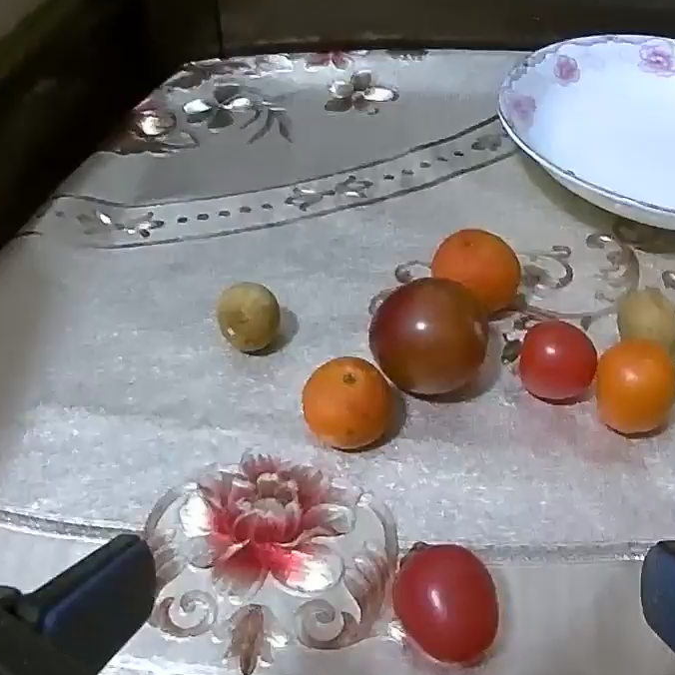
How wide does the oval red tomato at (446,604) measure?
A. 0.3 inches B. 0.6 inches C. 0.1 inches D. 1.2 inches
D
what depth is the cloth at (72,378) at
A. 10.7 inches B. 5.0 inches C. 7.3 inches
A
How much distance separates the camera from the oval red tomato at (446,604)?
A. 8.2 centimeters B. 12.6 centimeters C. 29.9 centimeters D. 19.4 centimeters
D
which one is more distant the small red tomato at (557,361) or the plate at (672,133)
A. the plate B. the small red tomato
A
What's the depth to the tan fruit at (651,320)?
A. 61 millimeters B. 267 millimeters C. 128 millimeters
B
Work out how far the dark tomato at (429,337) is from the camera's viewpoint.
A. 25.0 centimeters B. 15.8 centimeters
A
